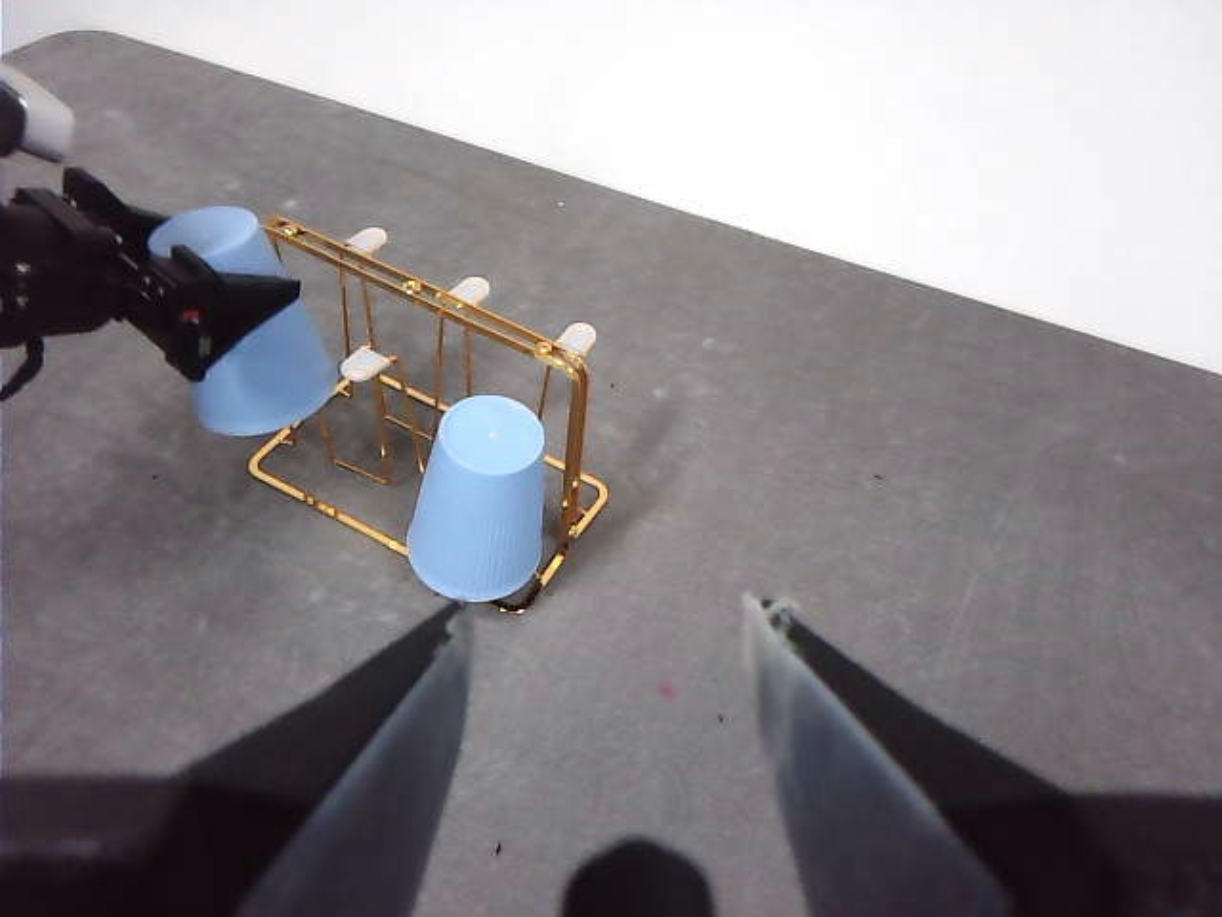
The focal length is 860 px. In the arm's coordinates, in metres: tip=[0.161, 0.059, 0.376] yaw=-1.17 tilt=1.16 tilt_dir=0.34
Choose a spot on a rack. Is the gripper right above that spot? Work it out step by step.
Rack: at (413, 289)
Going straight down, the gripper lands: below the picture
Offset right in the picture ~ -0.094 m
Offset up in the picture ~ 0.337 m
Picture right, in the arm's axes = (cos(yaw), sin(yaw)) = (cos(-1.17), sin(-1.17)) = (0.390, -0.921)
Picture up, in the arm's axes = (-sin(yaw), cos(yaw)) = (0.921, 0.390)
Move = offset right * picture right + offset up * picture up = -0.094 * (0.390, -0.921) + 0.337 * (0.921, 0.390) = (0.274, 0.218) m
Goal = tip + move = (0.161, 0.059) + (0.274, 0.218) = (0.435, 0.277) m
Length of the move = sqrt(0.274**2 + 0.218**2) = 0.350 m
Lined up (within 0.02 m)? 0.350 >= 0.02, so no
